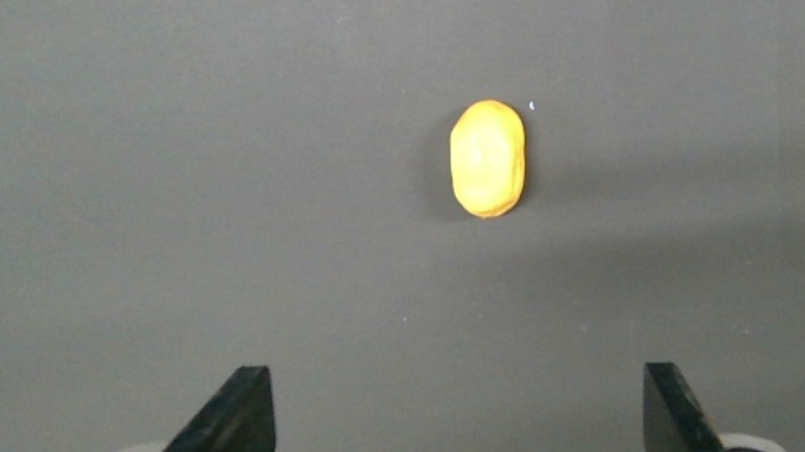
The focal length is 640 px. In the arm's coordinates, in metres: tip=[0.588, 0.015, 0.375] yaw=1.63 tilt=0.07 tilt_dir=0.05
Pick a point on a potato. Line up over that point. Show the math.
Potato: pixel (491, 159)
Where the gripper would land: (487, 178)
Gap right in the picture ≈ 0.003 m
Gap up in the picture ≈ 0.015 m
Picture right, in the arm's axes = (cos(yaw), sin(yaw)) = (cos(1.63), sin(1.63)) = (-0.059, 0.998)
Picture up, in the arm's axes = (-sin(yaw), cos(yaw)) = (-0.998, -0.059)
Move = gap right × picture right + gap up × picture up = 0.003 × (-0.059, 0.998) + 0.015 × (-0.998, -0.059) = (-0.015, 0.002) m
Goal = tip + move = (0.588, 0.015) + (-0.015, 0.002) = (0.573, 0.017) m
Distance to move = √((-0.015)² + 0.002²) = 0.015 m
Lined up before the move (within 0.02 m)? 0.015 < 0.02, so yes
